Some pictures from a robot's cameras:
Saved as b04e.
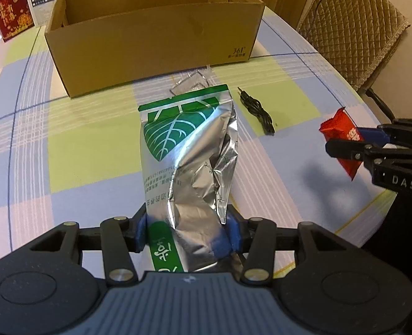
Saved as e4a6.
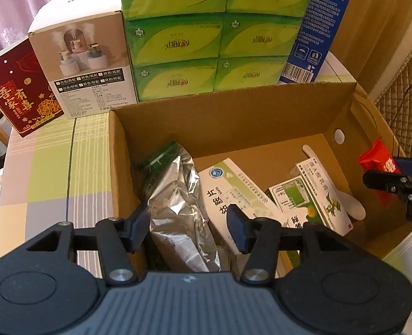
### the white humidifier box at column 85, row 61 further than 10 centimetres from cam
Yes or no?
Yes

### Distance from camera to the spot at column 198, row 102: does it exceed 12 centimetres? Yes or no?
Yes

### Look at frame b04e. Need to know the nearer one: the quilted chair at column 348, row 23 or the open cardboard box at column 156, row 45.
The open cardboard box

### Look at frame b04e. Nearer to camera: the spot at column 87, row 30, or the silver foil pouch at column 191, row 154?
The silver foil pouch at column 191, row 154

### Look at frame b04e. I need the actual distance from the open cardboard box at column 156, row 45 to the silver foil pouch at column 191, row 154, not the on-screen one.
Around 24.5 centimetres

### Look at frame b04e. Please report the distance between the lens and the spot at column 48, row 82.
Around 31.7 centimetres

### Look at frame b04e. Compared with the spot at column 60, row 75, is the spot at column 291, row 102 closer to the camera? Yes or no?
No

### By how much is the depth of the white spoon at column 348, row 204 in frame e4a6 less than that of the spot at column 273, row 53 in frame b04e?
15.5 centimetres

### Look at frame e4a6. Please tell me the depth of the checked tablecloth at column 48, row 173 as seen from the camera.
Around 27.6 centimetres

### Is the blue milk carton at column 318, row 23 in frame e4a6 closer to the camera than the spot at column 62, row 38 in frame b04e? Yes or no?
No

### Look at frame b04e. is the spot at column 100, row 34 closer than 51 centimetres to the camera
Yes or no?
Yes

